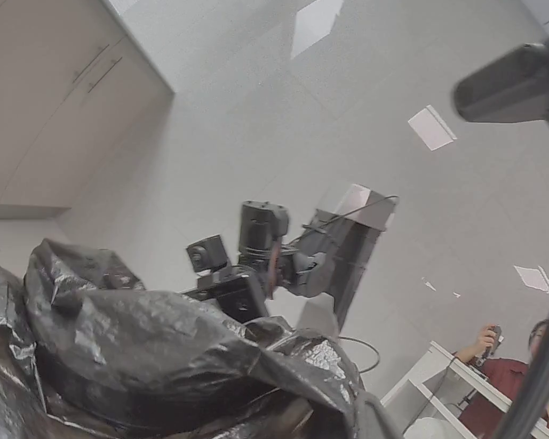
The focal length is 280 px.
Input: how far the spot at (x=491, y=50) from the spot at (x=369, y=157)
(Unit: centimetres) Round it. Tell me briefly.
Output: Approximately 107 centimetres.
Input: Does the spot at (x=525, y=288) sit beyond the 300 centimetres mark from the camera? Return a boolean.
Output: False
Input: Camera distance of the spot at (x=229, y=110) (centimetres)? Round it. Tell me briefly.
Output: Roughly 116 centimetres from the viewpoint.
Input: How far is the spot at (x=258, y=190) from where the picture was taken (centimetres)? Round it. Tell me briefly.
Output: Looks like 116 centimetres.
